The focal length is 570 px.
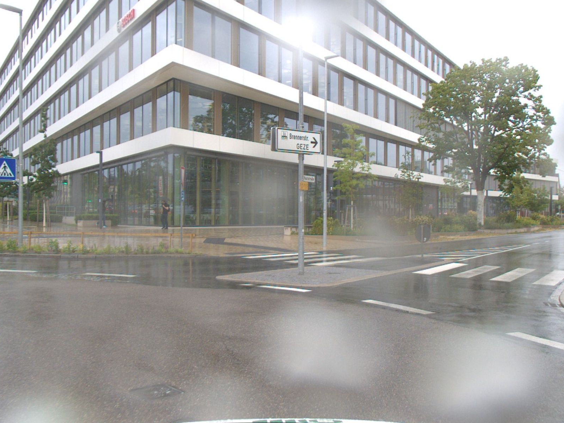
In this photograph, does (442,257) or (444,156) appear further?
(444,156)

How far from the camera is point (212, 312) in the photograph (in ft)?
28.1

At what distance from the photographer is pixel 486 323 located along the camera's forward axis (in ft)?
27.3

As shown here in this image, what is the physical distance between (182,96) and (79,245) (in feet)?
63.3

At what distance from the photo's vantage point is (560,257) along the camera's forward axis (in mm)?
11217

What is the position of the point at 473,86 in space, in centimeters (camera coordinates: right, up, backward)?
(1568, 973, -4685)

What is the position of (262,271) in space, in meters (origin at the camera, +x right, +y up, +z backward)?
(-0.53, -1.50, -14.82)

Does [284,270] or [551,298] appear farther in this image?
[284,270]

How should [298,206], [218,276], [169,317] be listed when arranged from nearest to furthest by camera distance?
[169,317]
[218,276]
[298,206]

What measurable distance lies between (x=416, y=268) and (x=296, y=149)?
5.18 meters

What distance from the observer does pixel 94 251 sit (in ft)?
62.9

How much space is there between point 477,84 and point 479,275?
35.0 metres

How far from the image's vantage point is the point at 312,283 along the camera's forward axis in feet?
40.4

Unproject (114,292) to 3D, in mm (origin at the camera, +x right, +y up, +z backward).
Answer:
(-3153, -1458, -10666)

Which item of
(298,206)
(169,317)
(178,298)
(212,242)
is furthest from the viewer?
(298,206)

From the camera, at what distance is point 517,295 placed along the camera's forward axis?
11.5m

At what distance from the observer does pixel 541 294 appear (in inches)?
449

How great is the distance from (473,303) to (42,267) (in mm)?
15761

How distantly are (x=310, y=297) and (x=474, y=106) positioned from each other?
38.1 metres

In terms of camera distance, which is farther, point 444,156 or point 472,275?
point 444,156

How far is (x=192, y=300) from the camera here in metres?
9.71

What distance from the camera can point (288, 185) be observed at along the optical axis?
48.7 m

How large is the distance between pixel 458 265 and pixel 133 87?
94.1 feet
